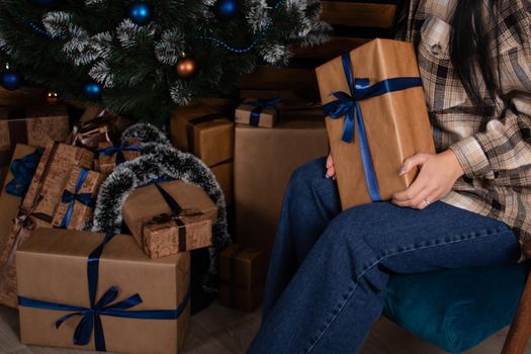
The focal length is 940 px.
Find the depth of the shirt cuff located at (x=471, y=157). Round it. It's roughly 189cm from the lens.
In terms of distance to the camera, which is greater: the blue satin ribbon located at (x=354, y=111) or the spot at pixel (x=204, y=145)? Farther: the spot at pixel (x=204, y=145)
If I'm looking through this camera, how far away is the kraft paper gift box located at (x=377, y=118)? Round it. It's roughly 194cm from the lens.
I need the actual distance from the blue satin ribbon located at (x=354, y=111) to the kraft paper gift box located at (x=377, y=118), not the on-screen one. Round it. Around 8cm, point to point.
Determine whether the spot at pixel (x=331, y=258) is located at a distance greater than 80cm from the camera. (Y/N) Y
